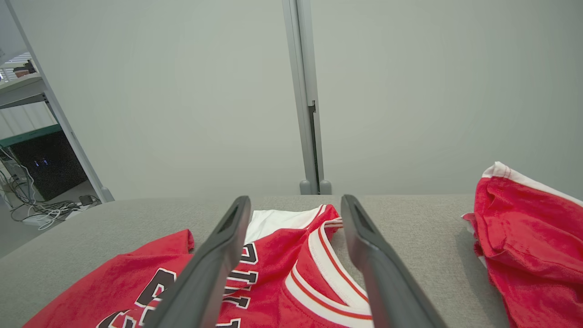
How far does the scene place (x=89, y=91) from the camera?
0.806 meters

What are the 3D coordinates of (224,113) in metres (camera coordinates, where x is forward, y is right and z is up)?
(0.737, -0.215, 0.164)

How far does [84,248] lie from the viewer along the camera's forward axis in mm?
374

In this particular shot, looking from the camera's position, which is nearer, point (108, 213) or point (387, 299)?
point (387, 299)

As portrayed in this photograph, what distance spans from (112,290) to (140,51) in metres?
0.738

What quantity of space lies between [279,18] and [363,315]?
66.4cm

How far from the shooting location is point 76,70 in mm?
781

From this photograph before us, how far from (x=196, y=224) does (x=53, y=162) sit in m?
1.781

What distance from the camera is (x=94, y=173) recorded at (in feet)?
3.179

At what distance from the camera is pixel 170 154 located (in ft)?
2.789

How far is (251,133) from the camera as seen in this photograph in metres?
0.746

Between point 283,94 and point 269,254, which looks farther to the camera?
point 283,94

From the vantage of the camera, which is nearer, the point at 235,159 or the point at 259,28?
the point at 259,28

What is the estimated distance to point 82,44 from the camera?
2.402 ft

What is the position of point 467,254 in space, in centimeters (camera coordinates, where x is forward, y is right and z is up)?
(24.6, 19.6, -10.1)

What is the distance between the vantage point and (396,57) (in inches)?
22.37

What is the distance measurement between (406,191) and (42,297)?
0.816 metres
